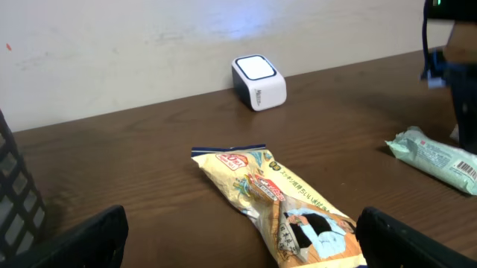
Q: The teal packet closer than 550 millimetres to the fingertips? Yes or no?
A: Yes
